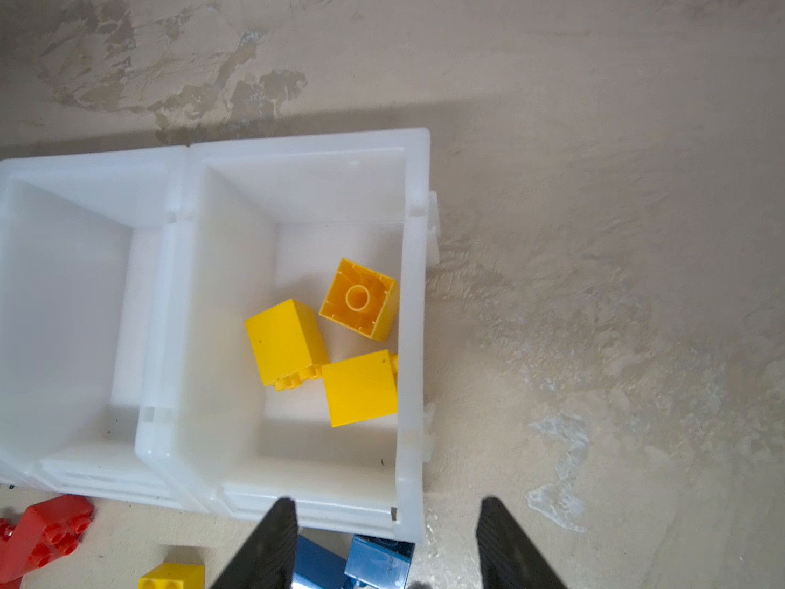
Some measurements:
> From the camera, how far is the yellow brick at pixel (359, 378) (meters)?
0.197
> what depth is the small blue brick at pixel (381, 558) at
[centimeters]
18.7
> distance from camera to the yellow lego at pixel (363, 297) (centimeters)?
20.2
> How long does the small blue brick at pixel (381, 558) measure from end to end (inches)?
1.3
